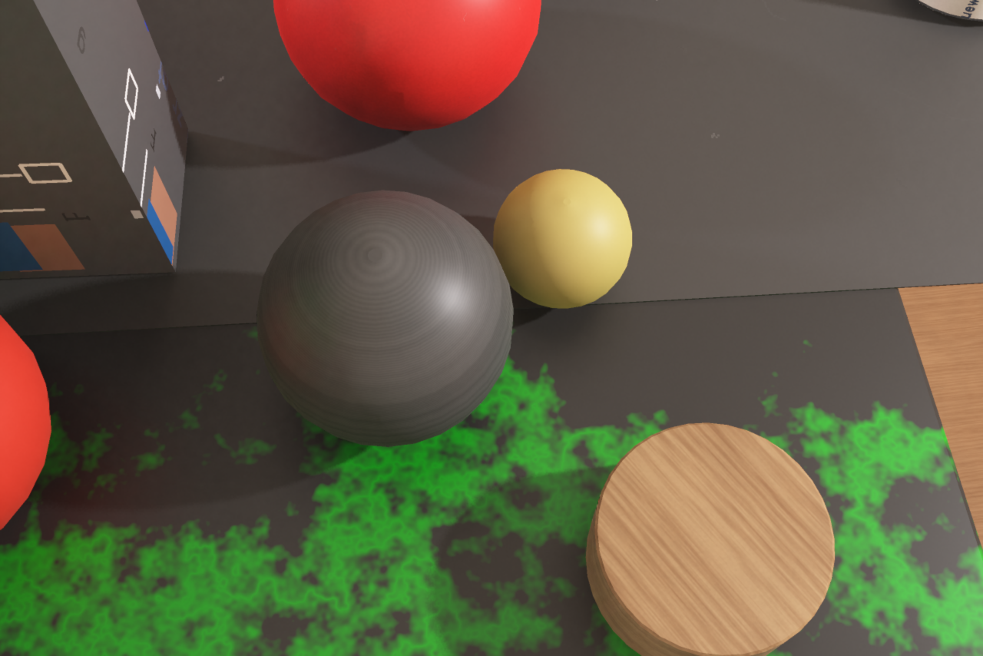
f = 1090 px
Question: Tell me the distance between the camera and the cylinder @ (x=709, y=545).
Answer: The depth is 26.7 cm.

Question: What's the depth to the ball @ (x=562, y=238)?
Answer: That's 29.3 cm.

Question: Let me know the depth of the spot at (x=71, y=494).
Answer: I'd estimate 30.0 cm.

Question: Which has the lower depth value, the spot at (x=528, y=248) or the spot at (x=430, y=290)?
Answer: The spot at (x=430, y=290), it seems.

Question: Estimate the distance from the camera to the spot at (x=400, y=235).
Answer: Roughly 25.9 cm from the viewpoint.

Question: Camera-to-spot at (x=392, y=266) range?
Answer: The camera is 25.5 cm from the spot at (x=392, y=266).

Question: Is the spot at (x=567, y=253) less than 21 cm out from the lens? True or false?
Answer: false

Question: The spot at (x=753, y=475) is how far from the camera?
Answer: Approximately 27.5 cm.

